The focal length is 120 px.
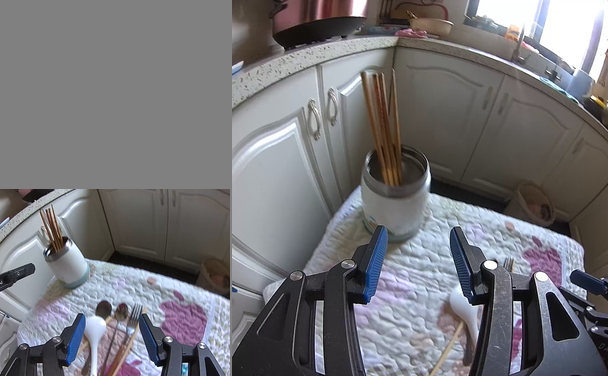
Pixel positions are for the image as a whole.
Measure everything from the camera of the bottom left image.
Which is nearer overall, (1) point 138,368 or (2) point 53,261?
(1) point 138,368

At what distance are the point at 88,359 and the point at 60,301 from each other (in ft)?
0.606

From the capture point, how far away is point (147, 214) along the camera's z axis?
0.657 m

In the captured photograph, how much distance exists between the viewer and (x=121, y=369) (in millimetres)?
192

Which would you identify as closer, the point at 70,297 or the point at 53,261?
the point at 53,261

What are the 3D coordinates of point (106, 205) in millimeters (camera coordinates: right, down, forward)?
(-53, -551, 725)

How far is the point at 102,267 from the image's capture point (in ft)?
1.188

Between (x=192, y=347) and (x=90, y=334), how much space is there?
215 mm

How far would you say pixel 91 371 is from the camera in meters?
0.193

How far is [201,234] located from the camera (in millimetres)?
554

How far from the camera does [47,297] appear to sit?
1.107 ft

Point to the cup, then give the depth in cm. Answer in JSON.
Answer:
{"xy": [69, 267], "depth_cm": 28.4}

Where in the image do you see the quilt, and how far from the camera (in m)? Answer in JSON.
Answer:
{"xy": [185, 309], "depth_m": 0.238}

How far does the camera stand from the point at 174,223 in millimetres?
607

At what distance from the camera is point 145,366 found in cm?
18.8

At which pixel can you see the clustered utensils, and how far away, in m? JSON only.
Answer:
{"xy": [121, 313], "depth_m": 0.256}

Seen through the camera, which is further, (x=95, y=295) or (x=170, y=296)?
(x=95, y=295)

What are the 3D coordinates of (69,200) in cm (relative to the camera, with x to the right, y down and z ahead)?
(-23.6, -43.7, 49.4)

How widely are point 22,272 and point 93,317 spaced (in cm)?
18.2

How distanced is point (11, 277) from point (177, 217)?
0.783 meters
